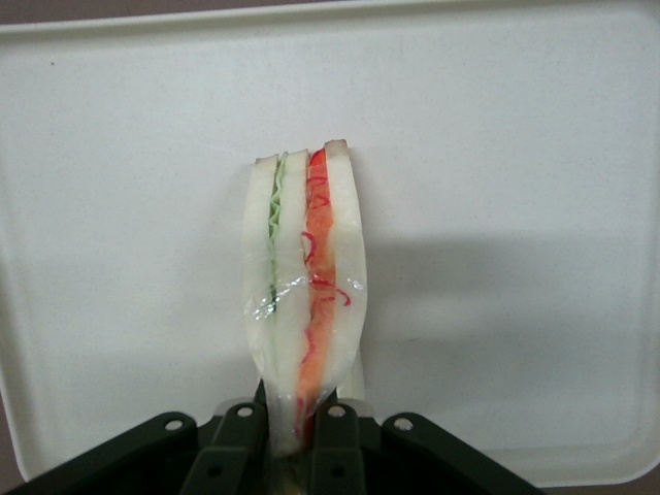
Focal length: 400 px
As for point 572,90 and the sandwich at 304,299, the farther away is point 572,90.
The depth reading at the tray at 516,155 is 21 cm.
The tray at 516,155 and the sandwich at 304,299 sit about 14 cm from each other.
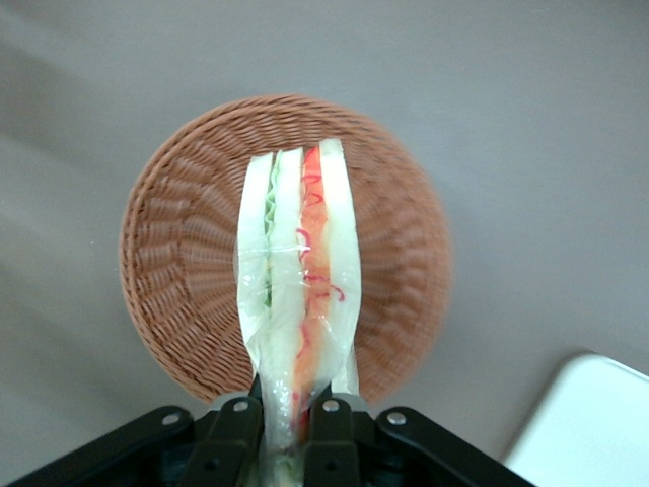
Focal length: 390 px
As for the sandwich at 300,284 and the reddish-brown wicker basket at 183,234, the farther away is the reddish-brown wicker basket.
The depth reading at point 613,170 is 36 cm.
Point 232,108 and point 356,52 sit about 13 cm from each other.
